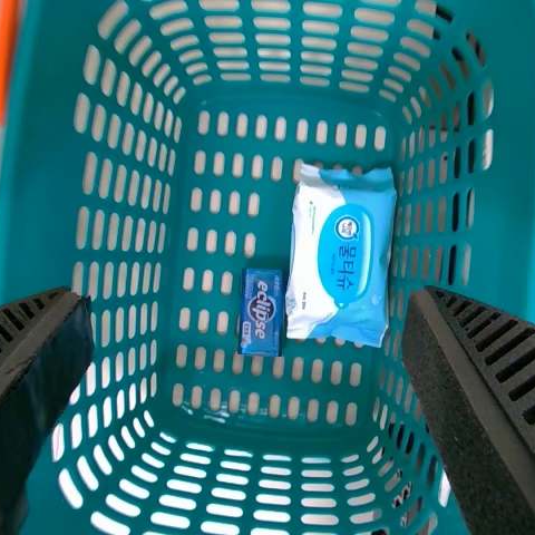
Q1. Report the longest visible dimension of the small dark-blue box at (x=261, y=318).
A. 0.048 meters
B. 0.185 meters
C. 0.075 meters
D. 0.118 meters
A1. C. 0.075 meters

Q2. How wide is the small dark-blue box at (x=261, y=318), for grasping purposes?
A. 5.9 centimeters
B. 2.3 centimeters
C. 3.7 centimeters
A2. C. 3.7 centimeters

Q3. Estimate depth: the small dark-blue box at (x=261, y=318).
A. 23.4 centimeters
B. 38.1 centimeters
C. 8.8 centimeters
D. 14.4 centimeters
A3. B. 38.1 centimeters

